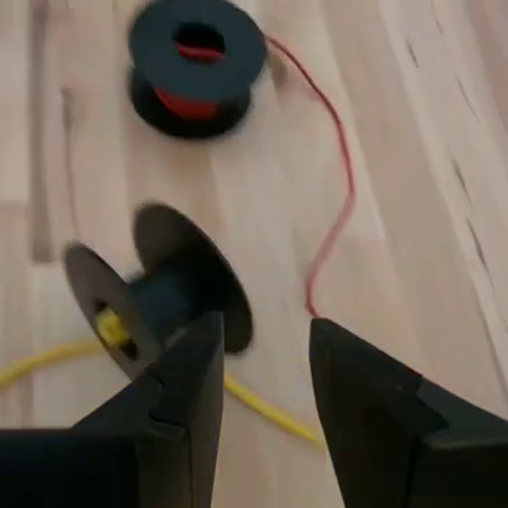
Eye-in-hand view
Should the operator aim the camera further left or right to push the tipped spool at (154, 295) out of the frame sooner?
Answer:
right
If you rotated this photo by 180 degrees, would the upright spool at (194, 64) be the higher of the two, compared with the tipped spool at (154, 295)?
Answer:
no
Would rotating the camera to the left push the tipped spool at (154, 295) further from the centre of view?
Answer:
no
